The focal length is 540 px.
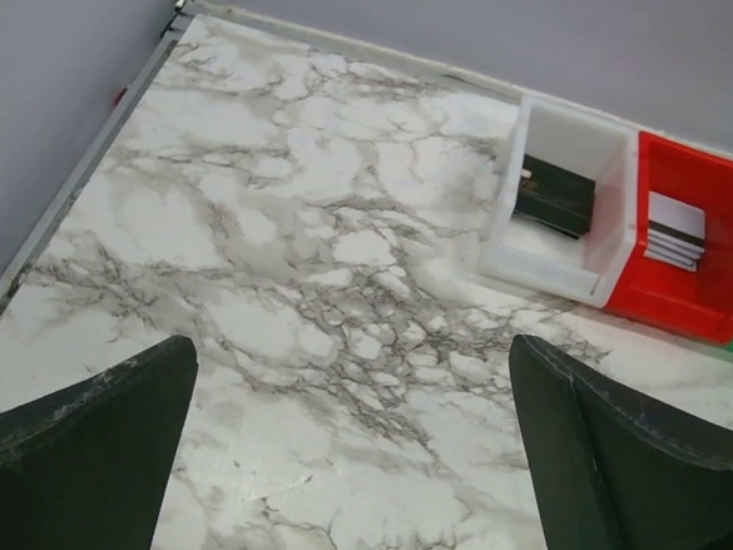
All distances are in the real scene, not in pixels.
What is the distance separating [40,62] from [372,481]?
0.451 meters

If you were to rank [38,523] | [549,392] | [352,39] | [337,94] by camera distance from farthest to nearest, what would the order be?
[352,39], [337,94], [549,392], [38,523]

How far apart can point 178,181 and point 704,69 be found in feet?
1.879

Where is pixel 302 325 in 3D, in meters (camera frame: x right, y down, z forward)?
(-0.055, 0.043, 0.470)

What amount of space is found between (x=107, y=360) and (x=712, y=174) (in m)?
0.589

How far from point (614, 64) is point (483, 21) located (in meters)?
0.158

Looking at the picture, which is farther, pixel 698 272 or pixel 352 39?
pixel 352 39

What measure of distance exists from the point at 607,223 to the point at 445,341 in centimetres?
19.5

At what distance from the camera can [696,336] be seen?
489 mm

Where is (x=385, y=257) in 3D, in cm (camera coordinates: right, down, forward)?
(1.8, -1.6, 51.3)

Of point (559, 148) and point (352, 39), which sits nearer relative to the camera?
point (559, 148)

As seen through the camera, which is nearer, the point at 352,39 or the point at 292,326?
the point at 292,326

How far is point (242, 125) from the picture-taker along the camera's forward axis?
0.567 meters

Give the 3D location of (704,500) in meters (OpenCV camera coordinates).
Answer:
(0.040, 0.027, 0.062)

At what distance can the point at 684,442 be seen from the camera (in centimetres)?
7.4

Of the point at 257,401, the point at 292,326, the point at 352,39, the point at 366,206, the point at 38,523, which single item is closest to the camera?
the point at 38,523

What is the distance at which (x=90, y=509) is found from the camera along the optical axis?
9.4 centimetres

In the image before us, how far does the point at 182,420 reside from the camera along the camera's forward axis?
0.139 metres

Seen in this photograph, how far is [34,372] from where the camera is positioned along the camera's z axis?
1.390 ft

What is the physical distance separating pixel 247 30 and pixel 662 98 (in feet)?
1.615

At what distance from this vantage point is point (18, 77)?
453 mm

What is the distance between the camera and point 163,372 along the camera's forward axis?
12.6 cm

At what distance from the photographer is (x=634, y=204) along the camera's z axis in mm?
481
